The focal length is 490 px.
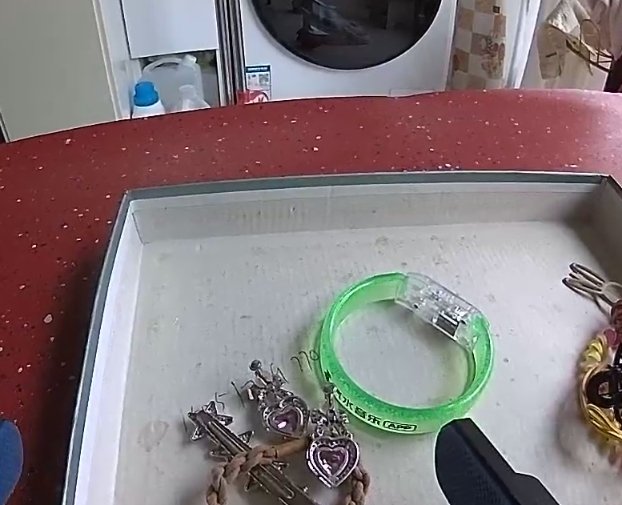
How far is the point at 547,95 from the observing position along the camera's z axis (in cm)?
43.1

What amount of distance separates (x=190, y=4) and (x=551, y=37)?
0.840 metres

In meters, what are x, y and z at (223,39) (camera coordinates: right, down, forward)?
(-0.172, -0.458, 0.977)

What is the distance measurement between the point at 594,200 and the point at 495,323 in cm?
12.6

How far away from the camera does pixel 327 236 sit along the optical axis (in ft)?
0.862

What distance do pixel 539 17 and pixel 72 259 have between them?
4.078ft

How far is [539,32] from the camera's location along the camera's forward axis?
0.935 m

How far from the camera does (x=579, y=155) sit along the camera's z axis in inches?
14.00

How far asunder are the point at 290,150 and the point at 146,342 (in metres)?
0.175

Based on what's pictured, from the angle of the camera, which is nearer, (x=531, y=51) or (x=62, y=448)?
(x=62, y=448)

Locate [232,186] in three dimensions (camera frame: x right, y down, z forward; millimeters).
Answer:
(-38, -33, 241)

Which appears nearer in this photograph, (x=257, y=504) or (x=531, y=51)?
(x=257, y=504)

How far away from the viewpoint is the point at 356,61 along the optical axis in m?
1.223

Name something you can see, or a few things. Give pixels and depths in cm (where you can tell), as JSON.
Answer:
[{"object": "tray", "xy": [93, 371], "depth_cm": 16.0}, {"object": "silver hair clip", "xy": [261, 471], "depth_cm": 16.0}, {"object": "green translucent bracelet", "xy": [405, 351]}]

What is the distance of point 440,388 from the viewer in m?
0.196

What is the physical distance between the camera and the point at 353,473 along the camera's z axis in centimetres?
16.1

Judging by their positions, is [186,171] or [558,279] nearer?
[558,279]

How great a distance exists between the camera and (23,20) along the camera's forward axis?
727 mm
